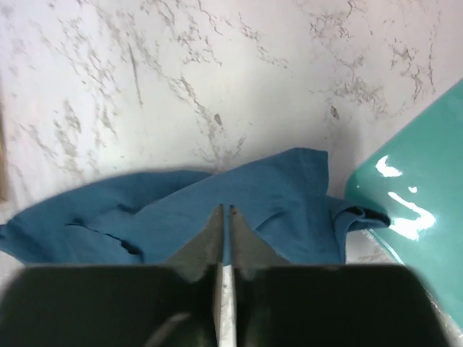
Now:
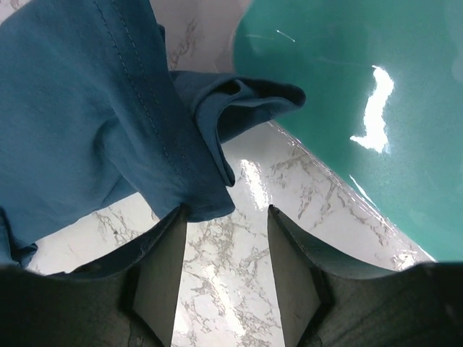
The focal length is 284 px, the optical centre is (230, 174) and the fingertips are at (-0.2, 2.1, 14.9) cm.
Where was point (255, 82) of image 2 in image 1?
[365, 210]
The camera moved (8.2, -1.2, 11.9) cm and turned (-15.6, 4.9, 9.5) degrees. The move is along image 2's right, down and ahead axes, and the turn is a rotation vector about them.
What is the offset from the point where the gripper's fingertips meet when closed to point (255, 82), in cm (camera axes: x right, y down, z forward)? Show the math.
Same point in image 1: (365, 210)
Lens distortion: small
With the camera's turn undone = (365, 210) rotated by (15.6, -4.9, -9.5) degrees = (335, 112)
Shift in x = 335 - 255 = 80 px
Pixels from centre = 335 - 230 = 105 px
Depth = (focal length * move right - pixels from centre * move ahead) / shift = (284 * 8.2 - 105 * 11.9) / 80 = (2328.8 - 1249.5) / 80 = 1079.3 / 80 = 13.5 cm
Right of the camera = (x - centre x) * depth / focal length = (255 - 230) * 13.5 / 284 = 1.2 cm
Down from the camera = (y - centre y) * depth / focal length = (82 - 174) * 13.5 / 284 = -4.4 cm
Offset = (right, down, depth) - fingertips = (1.2, -4.4, 13.5) - (-0.2, 2.1, 14.9) = (1.4, -6.5, -1.4) cm
Between the fingers? no
